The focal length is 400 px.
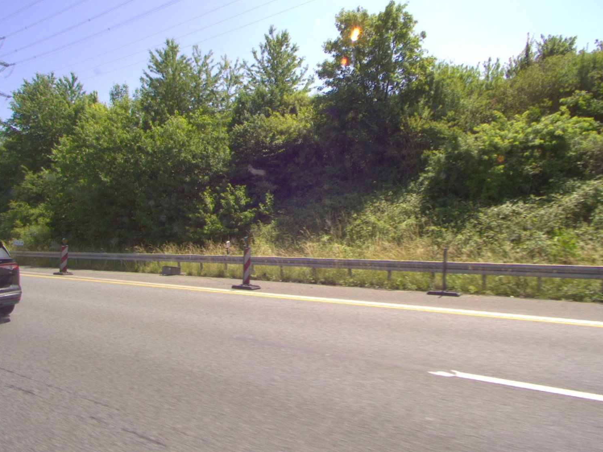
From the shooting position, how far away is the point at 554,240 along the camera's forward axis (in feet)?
42.2

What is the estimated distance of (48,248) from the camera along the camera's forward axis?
2329cm

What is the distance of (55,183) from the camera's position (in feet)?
84.6

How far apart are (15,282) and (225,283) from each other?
6764mm

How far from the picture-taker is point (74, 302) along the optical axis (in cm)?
918

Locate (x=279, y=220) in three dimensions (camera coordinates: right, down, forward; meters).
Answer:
(-1.11, -0.26, 19.95)

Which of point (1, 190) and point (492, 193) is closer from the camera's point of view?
point (492, 193)

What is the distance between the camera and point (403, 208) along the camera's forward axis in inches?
650

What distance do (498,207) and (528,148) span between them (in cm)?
313

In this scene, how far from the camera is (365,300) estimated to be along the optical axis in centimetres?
937

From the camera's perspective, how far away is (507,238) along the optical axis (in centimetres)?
1337

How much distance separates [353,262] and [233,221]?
8.49m

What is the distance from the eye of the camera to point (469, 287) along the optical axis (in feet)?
35.3

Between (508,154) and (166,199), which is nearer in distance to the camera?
(508,154)

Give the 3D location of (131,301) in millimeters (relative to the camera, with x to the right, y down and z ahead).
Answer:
(-4096, 1742, 9407)

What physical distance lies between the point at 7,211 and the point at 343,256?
36.7 metres

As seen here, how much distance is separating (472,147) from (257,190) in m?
10.9

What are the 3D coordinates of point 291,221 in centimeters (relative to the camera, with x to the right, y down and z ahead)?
(-49, -20, 1971)

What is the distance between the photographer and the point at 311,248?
14.2 m

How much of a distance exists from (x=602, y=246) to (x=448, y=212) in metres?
4.83

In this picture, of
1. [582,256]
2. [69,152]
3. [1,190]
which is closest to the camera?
[582,256]

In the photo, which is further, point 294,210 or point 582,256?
point 294,210

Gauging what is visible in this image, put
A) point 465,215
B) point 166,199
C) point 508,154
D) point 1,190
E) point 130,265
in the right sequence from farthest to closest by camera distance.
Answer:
point 1,190
point 166,199
point 130,265
point 508,154
point 465,215
